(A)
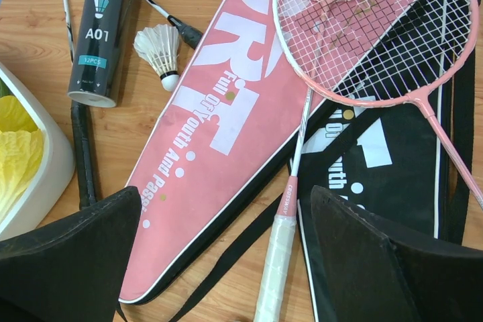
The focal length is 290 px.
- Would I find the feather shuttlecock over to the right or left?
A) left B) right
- A)
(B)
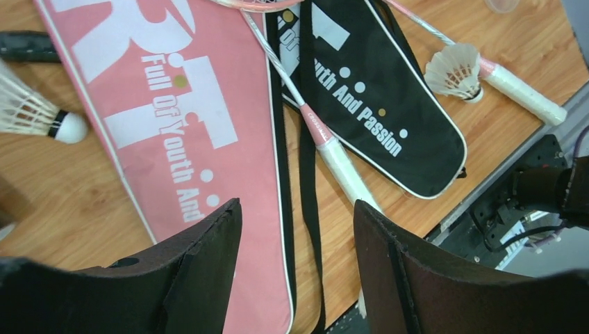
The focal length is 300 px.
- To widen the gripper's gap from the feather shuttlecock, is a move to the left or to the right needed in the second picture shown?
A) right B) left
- B)
